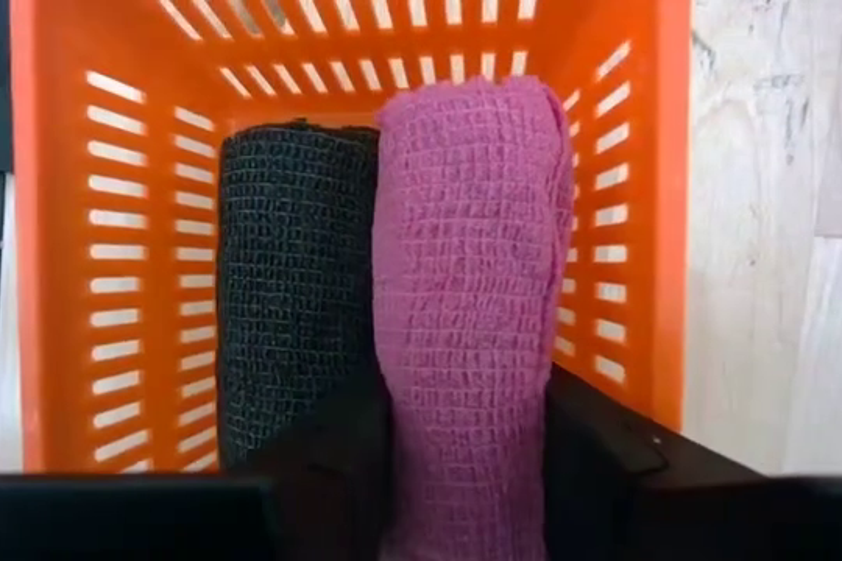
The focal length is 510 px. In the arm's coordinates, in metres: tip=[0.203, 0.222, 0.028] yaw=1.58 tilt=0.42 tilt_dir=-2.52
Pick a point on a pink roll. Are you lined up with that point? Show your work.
Pink roll: at (470, 267)
Where the gripper would land: (449, 370)
Offset right in the picture ~ 0.007 m
Offset up in the picture ~ 0.022 m
Picture right, in the arm's axes = (cos(yaw), sin(yaw)) = (cos(1.58), sin(1.58)) = (-0.009, 1.000)
Picture up, in the arm's axes = (-sin(yaw), cos(yaw)) = (-1.000, -0.009)
Move = offset right * picture right + offset up * picture up = 0.007 * (-0.009, 1.000) + 0.022 * (-1.000, -0.009) = (-0.022, 0.007) m
Goal = tip + move = (0.203, 0.222) + (-0.022, 0.007) = (0.181, 0.229) m
Length of the move = sqrt((-0.022)**2 + 0.007**2) = 0.023 m
Lined up (within 0.02 m)? 0.023 >= 0.02, so no
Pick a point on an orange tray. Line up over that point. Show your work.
Orange tray: at (50, 234)
Where the gripper would land: (449, 370)
Offset right in the picture ~ -0.066 m
Offset up in the picture ~ 0.028 m
Picture right, in the arm's axes = (cos(yaw), sin(yaw)) = (cos(1.58), sin(1.58)) = (-0.009, 1.000)
Picture up, in the arm's axes = (-sin(yaw), cos(yaw)) = (-1.000, -0.009)
Move = offset right * picture right + offset up * picture up = -0.066 * (-0.009, 1.000) + 0.028 * (-1.000, -0.009) = (-0.027, -0.066) m
Goal = tip + move = (0.203, 0.222) + (-0.027, -0.066) = (0.176, 0.156) m
Length of the move = sqrt((-0.027)**2 + (-0.066)**2) = 0.071 m
Lined up already (within 0.02 m)? 0.071 >= 0.02, so no
